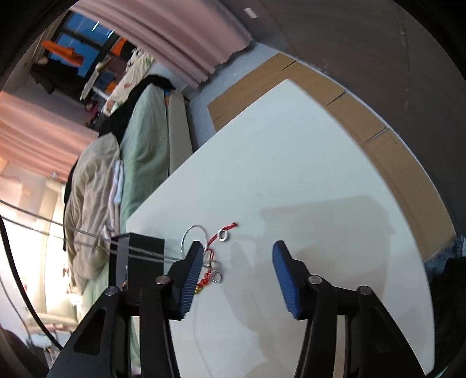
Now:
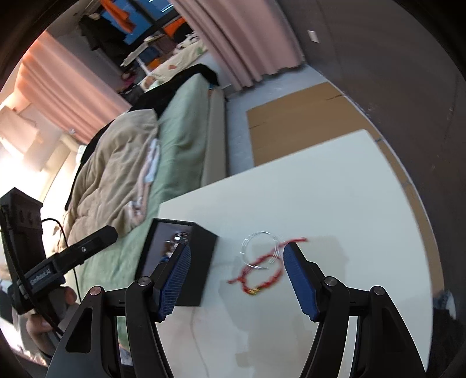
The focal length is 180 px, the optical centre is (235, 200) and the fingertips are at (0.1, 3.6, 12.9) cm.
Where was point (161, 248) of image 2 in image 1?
[123, 263]
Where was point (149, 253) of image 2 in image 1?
[116, 271]
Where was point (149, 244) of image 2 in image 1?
[113, 262]
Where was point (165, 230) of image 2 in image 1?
[121, 246]
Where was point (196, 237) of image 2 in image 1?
[134, 248]
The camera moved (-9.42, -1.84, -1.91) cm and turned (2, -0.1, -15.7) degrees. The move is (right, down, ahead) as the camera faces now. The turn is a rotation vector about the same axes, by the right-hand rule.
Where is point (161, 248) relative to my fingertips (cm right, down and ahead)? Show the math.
Same point in image 1: (123, 263)
Lens distortion: too large to triangulate
Depth ≈ 29.1 cm
Right of the camera ≈ -13.1 cm
Down from the camera ≈ 8.5 cm
From the fingertips = (right, down, depth) − fingertips = (-13.1, 8.5, 29.1) − (0.1, 3.6, 12.9) = (-13.2, 4.9, 16.2) cm
Between the fingers? no
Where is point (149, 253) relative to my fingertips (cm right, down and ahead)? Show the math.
Same point in image 1: (116, 271)
Lens distortion: too large to triangulate
Depth ≈ 27.0 cm
Right of the camera ≈ -14.6 cm
Down from the camera ≈ 9.1 cm
From the fingertips = (right, down, depth) − fingertips = (-14.6, 9.1, 27.0) − (0.1, 3.6, 12.9) = (-14.7, 5.5, 14.1) cm
Between the fingers? no
